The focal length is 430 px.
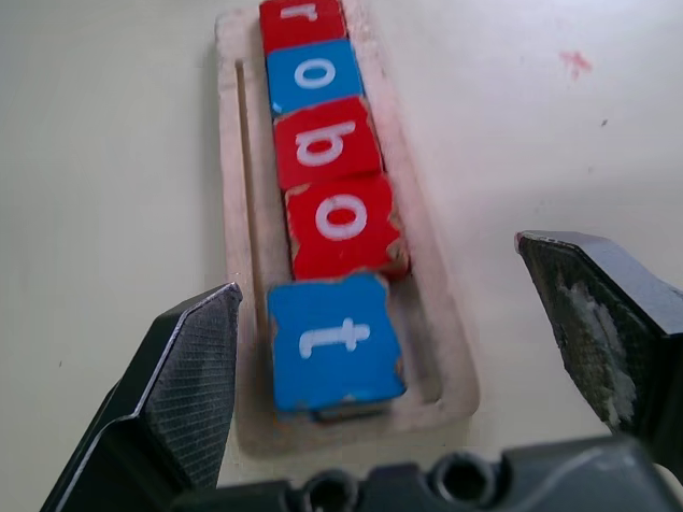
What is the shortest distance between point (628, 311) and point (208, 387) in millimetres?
73

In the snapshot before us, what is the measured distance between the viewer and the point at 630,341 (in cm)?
6.5

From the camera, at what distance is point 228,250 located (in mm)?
127

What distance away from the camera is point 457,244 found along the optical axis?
0.431ft

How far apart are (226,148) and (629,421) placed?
127mm

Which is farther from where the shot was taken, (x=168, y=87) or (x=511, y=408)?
(x=168, y=87)

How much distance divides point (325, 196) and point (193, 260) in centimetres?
5.0

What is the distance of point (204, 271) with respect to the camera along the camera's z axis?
13.8 cm

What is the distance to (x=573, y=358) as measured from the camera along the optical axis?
0.08 m

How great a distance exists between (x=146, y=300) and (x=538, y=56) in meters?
0.17

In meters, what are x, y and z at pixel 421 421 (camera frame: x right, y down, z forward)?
(0.019, 0.040, 0.102)

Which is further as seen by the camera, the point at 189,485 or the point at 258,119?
the point at 258,119

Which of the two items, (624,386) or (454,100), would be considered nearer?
(624,386)

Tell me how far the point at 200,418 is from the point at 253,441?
35 millimetres

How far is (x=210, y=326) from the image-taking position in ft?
0.28

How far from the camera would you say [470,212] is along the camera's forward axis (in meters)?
0.14

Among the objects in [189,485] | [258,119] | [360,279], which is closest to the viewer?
[189,485]

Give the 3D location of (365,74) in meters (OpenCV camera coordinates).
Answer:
(0.009, -0.066, 0.155)

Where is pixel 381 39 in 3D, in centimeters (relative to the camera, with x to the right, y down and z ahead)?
(1.6, -8.6, 16.8)

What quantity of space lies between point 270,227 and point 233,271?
0.057 feet

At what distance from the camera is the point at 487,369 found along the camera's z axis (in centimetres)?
11.5

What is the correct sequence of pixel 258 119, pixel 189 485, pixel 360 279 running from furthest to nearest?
pixel 258 119 > pixel 360 279 > pixel 189 485

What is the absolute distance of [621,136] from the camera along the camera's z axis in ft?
0.49
